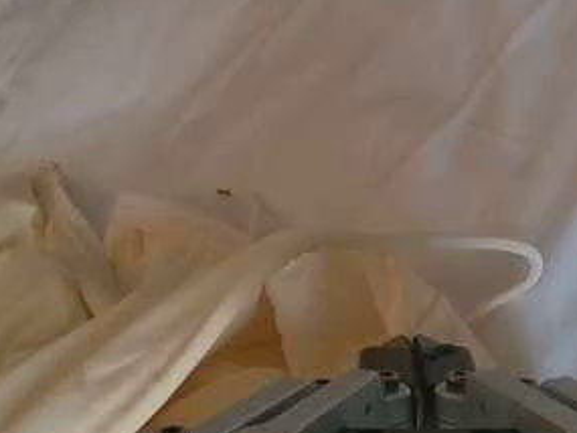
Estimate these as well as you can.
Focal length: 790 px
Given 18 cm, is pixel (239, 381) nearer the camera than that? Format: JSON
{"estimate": false}
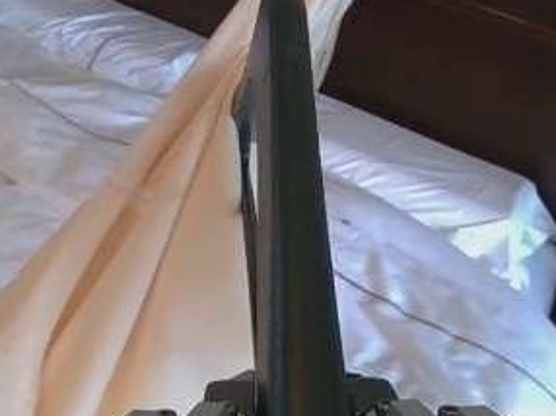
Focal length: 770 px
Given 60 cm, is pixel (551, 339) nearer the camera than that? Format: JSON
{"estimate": false}
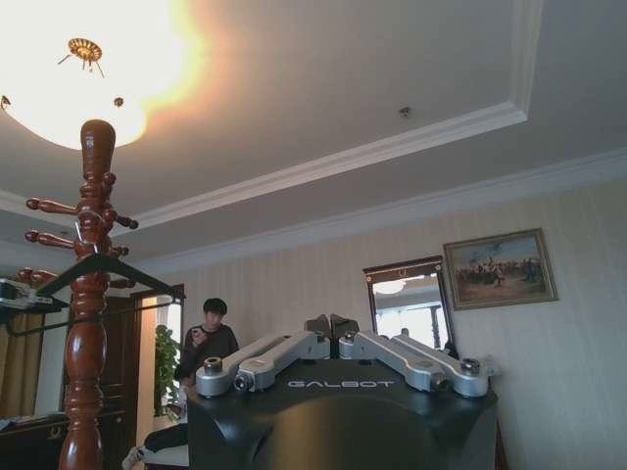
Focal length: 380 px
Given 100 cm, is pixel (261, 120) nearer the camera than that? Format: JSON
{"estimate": false}
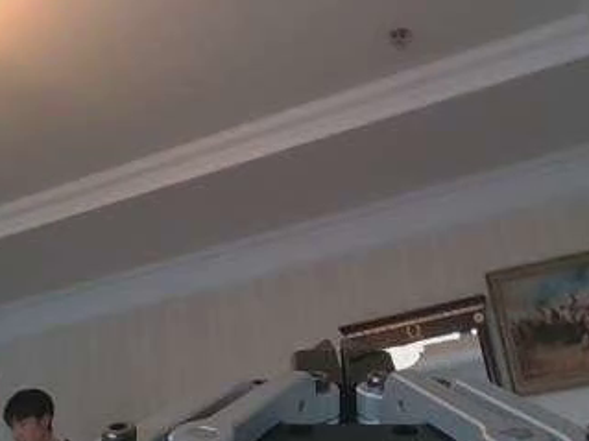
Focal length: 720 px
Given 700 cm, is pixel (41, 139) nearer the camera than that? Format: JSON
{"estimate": true}
